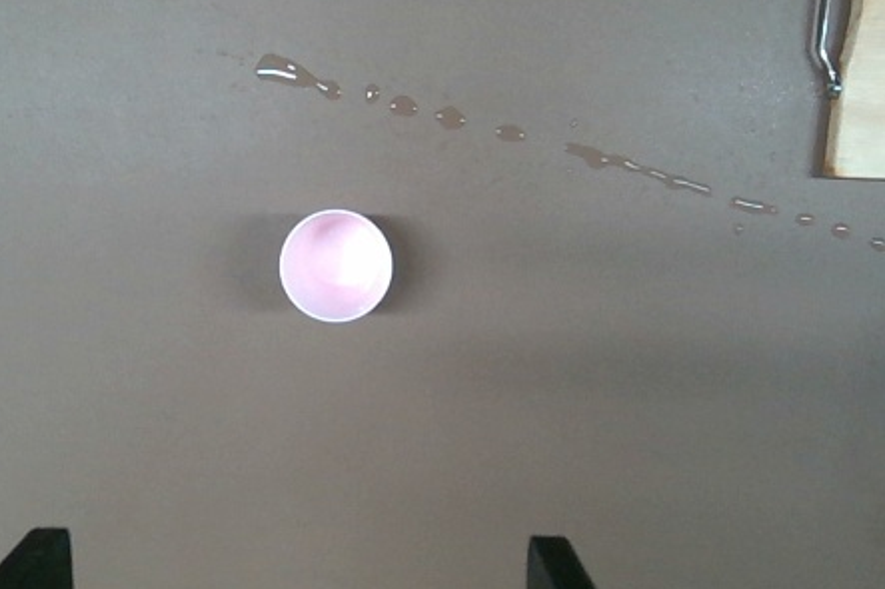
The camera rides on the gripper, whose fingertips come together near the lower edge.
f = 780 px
[request] How far away is the pink cup located at 338,264 from the hand's fingertips? Use a full sentence.
[reply] The pink cup located at 338,264 lies roughly 44.9 cm from the fingertips.
